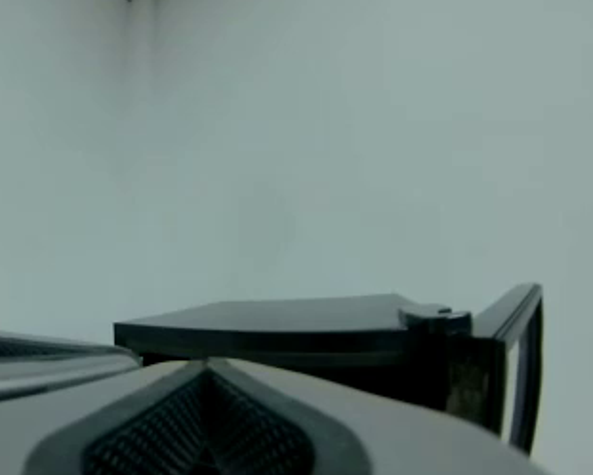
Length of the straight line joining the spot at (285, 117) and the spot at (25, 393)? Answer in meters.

0.947 meters

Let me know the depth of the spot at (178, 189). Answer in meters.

0.966 meters

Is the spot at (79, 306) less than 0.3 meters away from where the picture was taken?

nope

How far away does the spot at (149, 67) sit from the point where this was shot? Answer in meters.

1.024 meters

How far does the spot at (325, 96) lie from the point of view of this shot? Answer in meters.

0.867 meters

